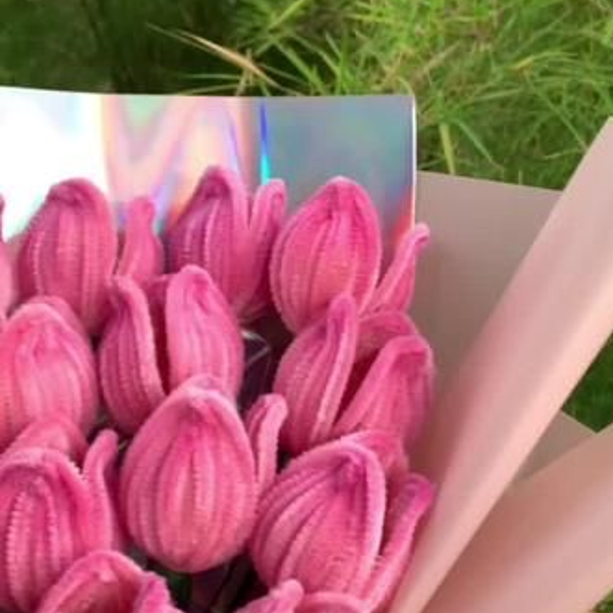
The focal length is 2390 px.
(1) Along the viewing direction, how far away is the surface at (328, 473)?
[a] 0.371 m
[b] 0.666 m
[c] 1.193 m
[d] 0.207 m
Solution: [b] 0.666 m
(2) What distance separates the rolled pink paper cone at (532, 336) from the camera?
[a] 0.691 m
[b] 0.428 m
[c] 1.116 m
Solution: [a] 0.691 m
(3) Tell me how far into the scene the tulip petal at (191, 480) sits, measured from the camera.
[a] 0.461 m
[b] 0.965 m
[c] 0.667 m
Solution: [c] 0.667 m
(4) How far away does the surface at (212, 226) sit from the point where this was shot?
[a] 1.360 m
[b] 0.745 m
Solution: [b] 0.745 m
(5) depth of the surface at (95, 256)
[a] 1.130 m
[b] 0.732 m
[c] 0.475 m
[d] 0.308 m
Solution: [b] 0.732 m
